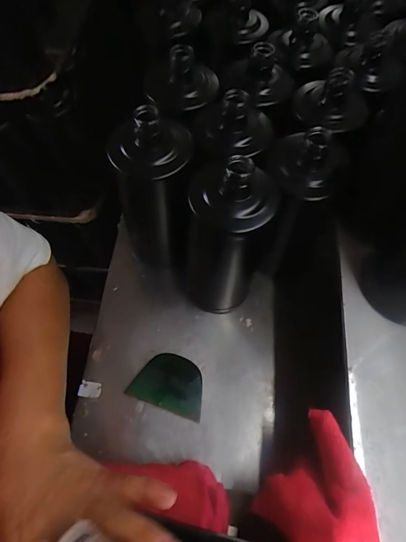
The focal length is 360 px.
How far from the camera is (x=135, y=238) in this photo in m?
0.428

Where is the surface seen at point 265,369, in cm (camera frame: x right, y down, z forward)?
(7.0, 11.1, 40.2)

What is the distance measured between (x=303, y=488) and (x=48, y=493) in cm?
18.0

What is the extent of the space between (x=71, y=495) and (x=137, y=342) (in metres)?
0.188

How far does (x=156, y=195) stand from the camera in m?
0.342

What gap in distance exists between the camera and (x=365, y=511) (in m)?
0.224

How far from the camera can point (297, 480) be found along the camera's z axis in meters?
0.278

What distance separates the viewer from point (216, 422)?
14.73 inches

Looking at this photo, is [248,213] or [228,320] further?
[228,320]

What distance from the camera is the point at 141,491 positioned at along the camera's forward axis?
228mm

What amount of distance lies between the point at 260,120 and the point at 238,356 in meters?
0.254

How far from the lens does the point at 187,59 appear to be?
0.364 m

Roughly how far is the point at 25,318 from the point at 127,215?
0.147 meters

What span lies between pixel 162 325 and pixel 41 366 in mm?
150

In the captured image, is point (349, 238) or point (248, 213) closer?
point (248, 213)

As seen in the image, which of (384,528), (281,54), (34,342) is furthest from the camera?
(281,54)

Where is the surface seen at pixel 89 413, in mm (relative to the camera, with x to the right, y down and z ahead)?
(-119, 150, 375)

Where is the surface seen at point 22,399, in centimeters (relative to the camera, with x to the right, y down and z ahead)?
(-14.3, 10.2, 28.3)

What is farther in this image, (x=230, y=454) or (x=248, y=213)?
(x=230, y=454)

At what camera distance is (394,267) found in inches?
12.42

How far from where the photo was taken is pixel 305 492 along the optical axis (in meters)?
0.261

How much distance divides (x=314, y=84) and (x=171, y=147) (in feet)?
0.589

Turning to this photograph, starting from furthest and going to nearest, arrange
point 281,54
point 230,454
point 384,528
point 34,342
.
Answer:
point 281,54, point 230,454, point 34,342, point 384,528
